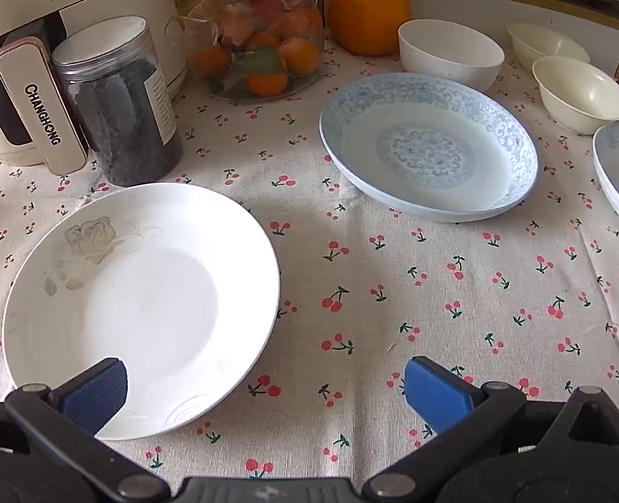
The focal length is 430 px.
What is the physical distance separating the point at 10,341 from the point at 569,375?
13.52 inches

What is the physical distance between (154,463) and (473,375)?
0.18 meters

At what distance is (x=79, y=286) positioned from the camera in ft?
0.85

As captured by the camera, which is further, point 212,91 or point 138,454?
point 212,91

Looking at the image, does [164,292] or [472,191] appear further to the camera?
[472,191]

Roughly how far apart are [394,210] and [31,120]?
27.1 cm

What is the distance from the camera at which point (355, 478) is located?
7.56 inches

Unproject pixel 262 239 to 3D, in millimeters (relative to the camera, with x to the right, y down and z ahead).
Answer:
(-27, -7, 248)

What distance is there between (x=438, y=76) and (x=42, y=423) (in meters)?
0.40

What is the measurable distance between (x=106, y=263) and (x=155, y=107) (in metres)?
0.12

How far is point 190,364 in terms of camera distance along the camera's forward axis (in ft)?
0.76

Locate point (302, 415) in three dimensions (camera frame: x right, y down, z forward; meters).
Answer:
(-0.002, 0.085, 0.213)

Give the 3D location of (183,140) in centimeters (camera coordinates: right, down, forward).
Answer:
(-10.8, -9.8, 35.5)

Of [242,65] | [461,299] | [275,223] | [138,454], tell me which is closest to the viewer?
[138,454]

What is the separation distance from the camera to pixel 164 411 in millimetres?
210

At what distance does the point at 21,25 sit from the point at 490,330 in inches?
15.54

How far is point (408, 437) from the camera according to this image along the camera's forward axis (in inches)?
8.09

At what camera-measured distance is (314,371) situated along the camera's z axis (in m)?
0.23

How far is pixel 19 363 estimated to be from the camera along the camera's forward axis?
0.20m

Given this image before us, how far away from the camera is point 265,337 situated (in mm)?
209

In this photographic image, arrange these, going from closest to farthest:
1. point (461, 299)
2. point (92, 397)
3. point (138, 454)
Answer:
point (92, 397), point (138, 454), point (461, 299)

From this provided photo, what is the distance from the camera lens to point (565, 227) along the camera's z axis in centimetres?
29.6

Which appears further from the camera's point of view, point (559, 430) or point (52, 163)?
point (52, 163)
